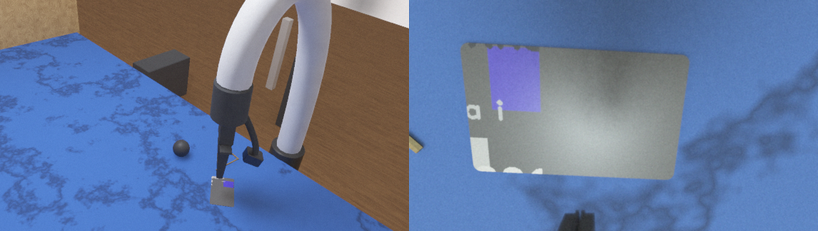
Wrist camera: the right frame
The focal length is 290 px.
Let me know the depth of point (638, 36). 10.9 cm
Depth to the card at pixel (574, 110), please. 11.7 cm
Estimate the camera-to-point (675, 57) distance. 11.1 cm
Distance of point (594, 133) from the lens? 12.1 cm
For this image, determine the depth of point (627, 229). 13.8 cm
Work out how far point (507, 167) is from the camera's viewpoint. 12.6 cm
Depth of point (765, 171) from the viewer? 12.8 cm
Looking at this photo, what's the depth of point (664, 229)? 13.8 cm
